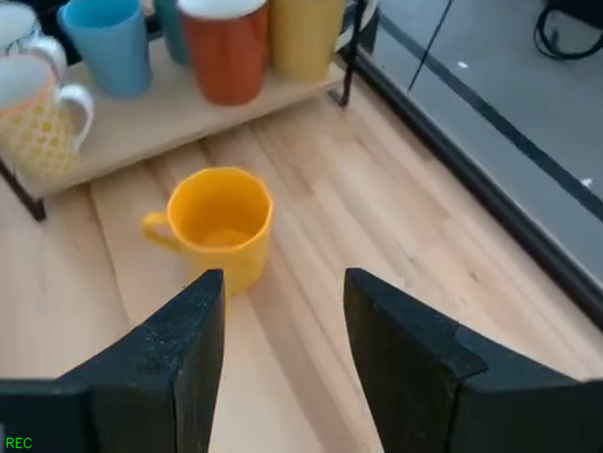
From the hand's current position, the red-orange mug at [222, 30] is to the left.
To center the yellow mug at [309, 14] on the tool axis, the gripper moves 2 inches to the right and 3 inches up.
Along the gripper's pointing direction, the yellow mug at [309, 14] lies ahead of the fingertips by 16 inches.
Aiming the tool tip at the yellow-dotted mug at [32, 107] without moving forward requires 8 inches to the left and 0 inches up.
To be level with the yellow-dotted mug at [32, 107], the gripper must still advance 12 inches.
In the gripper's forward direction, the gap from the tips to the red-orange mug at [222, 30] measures 15 inches.
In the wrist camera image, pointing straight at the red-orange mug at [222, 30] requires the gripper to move up.
